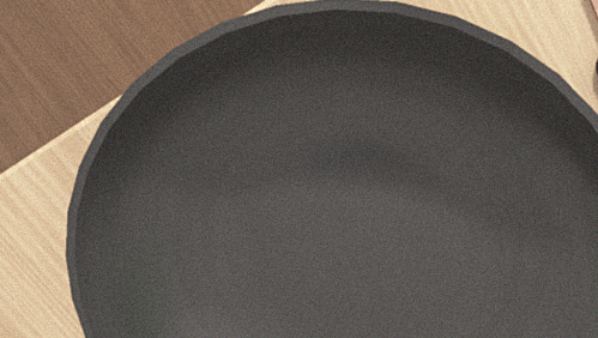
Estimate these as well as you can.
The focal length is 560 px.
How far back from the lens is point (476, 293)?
About 20.9 cm from the camera.

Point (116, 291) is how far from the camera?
I'd estimate 20.8 cm.

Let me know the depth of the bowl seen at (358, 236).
The bowl seen at (358, 236) sits about 21.0 cm away.

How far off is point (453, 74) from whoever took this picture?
About 16.7 cm.

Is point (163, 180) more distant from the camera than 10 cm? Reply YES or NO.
YES

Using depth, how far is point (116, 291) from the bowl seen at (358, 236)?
Approximately 8.7 cm.

